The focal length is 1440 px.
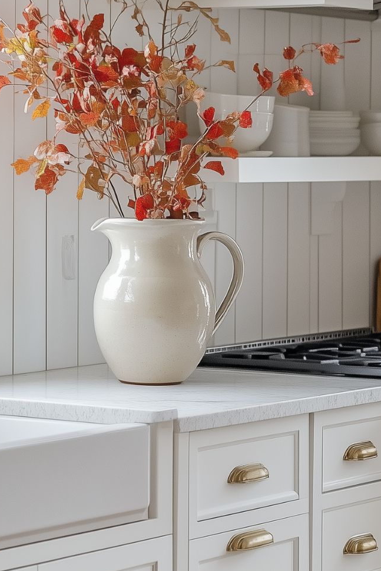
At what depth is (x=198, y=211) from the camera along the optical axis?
3.62 metres

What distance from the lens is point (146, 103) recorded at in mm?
3009

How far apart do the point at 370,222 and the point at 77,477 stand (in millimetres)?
2002

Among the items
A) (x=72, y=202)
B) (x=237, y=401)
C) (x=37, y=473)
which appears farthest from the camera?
(x=72, y=202)

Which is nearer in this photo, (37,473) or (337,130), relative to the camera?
(37,473)

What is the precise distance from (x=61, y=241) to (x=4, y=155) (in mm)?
271

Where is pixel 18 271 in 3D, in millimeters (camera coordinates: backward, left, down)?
(-3247, 386, -31)

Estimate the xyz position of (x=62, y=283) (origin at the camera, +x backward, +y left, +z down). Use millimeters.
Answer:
(-3349, 298, -6)

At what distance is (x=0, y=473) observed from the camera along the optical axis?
2.34 meters

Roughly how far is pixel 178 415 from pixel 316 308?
1.49 m

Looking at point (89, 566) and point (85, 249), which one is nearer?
point (89, 566)

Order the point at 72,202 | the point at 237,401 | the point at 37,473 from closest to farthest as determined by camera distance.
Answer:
the point at 37,473
the point at 237,401
the point at 72,202

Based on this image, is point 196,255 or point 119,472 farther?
point 196,255

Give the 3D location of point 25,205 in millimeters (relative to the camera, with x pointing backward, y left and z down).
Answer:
(-3245, 371, -181)

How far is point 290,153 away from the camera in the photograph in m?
3.70

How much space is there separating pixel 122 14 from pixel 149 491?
1311 mm

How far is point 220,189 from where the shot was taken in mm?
3738

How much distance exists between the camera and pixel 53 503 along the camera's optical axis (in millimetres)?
2426

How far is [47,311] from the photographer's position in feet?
10.9

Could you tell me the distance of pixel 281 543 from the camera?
289 centimetres

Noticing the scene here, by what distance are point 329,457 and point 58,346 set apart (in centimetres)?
73

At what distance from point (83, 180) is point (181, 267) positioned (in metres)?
0.31

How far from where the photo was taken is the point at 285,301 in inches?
157
